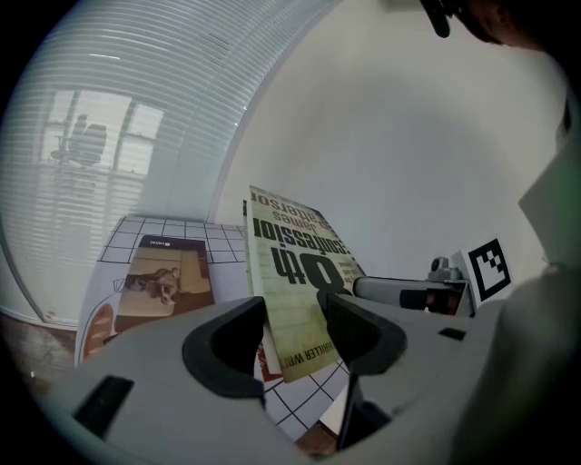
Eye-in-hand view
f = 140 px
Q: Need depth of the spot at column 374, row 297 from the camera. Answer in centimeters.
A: The depth is 11.9 centimeters.
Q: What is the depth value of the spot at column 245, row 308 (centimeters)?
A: It's 6.8 centimeters away.
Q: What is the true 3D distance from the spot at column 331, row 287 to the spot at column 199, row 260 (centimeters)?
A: Somewhere around 28.8 centimeters.
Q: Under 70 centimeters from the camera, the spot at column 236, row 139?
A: Yes
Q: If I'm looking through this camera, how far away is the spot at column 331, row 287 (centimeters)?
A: Its depth is about 11.9 centimeters.
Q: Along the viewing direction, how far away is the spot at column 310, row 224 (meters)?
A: 0.164 meters.
